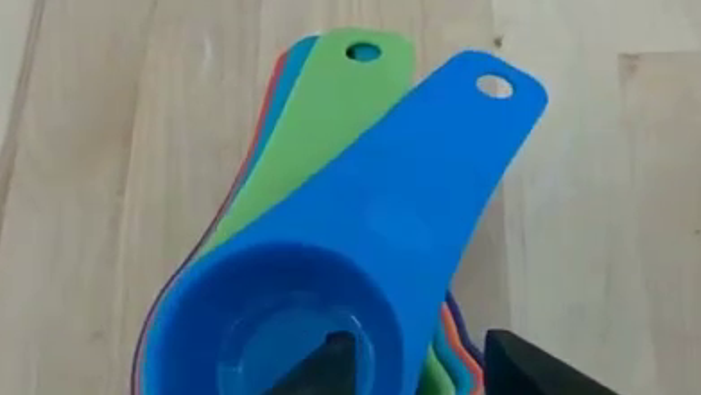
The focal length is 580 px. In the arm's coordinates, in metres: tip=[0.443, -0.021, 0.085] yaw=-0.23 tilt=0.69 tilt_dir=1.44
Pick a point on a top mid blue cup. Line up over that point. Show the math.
Top mid blue cup: at (325, 313)
Spot straight below the gripper: (417, 362)
Gap right in the image: about -0.021 m
Gap up in the image: about 0.012 m
Image right, in the arm's axes = (cos(yaw), sin(yaw)) = (cos(-0.23), sin(-0.23)) = (0.974, -0.228)
Image up, in the arm's axes = (-sin(yaw), cos(yaw)) = (0.228, 0.974)
Move = gap right * image right + gap up * image up = -0.021 * (0.974, -0.228) + 0.012 * (0.228, 0.974) = (-0.018, 0.016) m
Goal = tip + move = (0.443, -0.021) + (-0.018, 0.016) = (0.425, -0.005) m
Distance to move = sqrt((-0.018)^2 + 0.016^2) = 0.024 m
Lined up before the move (within 0.02 m)? 0.024 >= 0.02, so no
